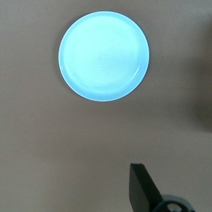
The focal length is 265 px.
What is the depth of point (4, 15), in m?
0.55
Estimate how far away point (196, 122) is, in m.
0.58
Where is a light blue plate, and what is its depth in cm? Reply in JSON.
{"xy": [103, 56], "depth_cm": 55.6}
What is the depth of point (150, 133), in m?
0.59
